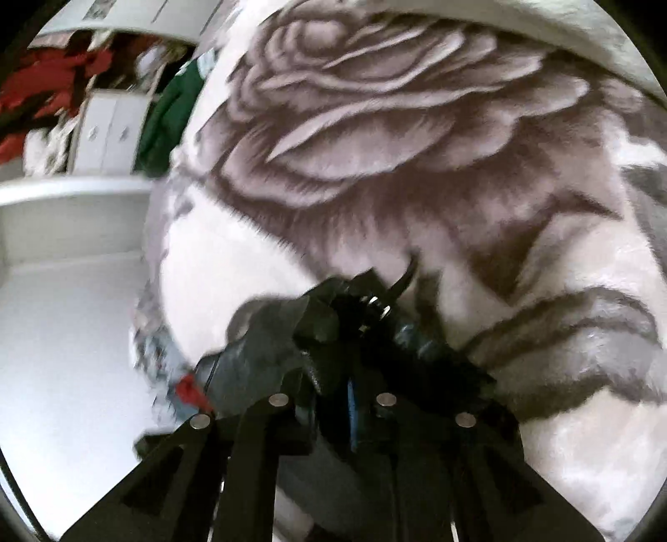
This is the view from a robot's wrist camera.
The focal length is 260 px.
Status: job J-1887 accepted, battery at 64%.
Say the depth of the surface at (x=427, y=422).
6.7 centimeters
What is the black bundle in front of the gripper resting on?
It is resting on a plush blanket with a large flower pattern.
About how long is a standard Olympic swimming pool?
An Olympic swimming pool is 50 metres long.
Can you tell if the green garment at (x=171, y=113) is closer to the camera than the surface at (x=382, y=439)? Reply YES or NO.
NO
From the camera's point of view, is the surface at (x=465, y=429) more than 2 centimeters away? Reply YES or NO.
YES
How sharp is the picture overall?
Rather soft and slightly blurry
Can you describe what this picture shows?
A dark gripper reaches toward a crumpled black item on a cream blanket with a big mauve flower, with clothes piled in the background.
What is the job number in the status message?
The job number is J-1887.
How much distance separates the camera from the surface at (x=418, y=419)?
6.8 centimeters
